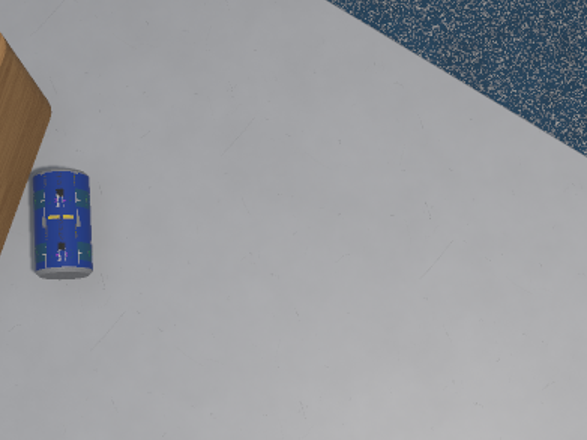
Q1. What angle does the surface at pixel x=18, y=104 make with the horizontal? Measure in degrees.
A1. 90

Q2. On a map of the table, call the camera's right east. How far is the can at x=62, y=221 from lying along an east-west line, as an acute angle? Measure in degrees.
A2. 86

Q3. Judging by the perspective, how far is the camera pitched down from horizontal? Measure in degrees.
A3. 77

